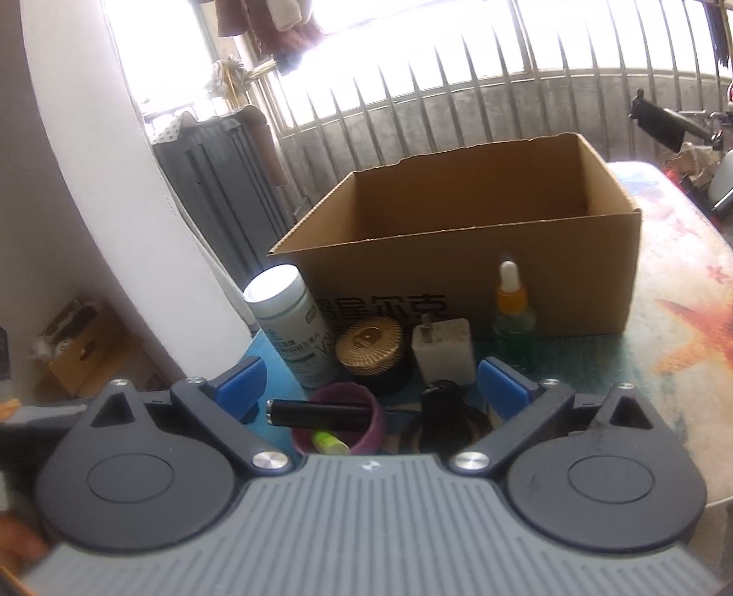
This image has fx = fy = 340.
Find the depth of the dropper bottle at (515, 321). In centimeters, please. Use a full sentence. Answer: The dropper bottle at (515, 321) lies at roughly 21.5 centimetres from the camera.
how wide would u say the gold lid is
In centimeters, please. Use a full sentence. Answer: Edge to edge, the gold lid spans 5.5 centimetres.
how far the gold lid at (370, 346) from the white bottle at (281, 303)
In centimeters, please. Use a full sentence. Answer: The gold lid at (370, 346) and the white bottle at (281, 303) sit about 7.8 centimetres from each other.
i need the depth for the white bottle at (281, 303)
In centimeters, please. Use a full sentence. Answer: From where the picture was taken, the white bottle at (281, 303) is about 25.8 centimetres away.
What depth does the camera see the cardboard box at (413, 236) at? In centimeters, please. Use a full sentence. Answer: The cardboard box at (413, 236) lies at roughly 24.4 centimetres from the camera.
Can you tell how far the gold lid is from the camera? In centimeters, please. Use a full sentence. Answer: The z-distance from the camera to the gold lid is 26.9 centimetres.
